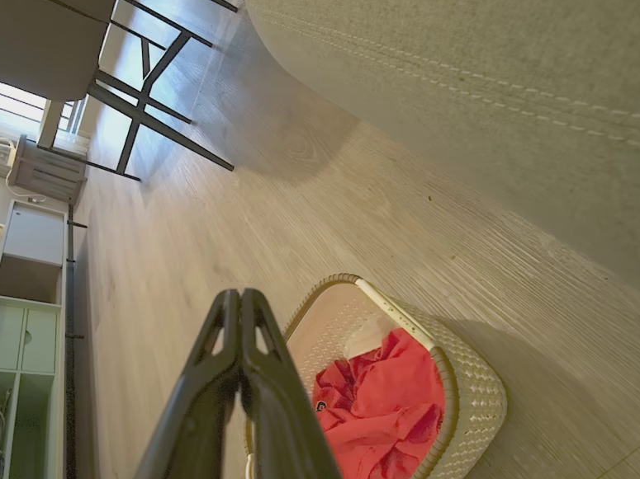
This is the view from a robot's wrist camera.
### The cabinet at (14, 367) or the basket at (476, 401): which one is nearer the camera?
The basket.

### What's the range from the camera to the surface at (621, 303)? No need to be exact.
Roughly 425 millimetres.

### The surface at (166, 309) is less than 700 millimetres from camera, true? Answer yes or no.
No.

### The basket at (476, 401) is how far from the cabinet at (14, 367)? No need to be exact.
Roughly 1799 millimetres.

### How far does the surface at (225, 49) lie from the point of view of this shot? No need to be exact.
Roughly 1345 millimetres.

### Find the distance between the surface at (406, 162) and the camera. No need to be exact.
Roughly 649 millimetres.

